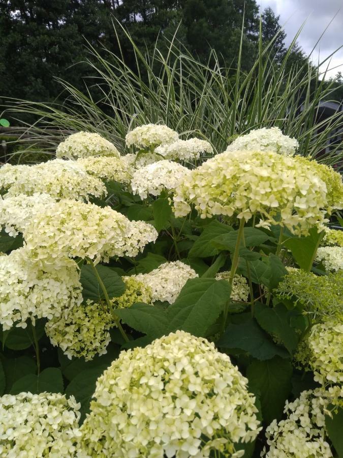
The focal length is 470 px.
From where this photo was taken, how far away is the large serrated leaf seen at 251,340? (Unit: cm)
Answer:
65.4
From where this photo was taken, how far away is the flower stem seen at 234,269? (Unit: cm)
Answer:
64.8
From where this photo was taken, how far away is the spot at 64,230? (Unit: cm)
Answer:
63.6
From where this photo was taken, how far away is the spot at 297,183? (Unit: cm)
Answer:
54.5
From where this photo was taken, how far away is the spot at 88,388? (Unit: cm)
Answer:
64.0
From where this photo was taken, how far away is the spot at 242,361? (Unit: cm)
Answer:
72.2
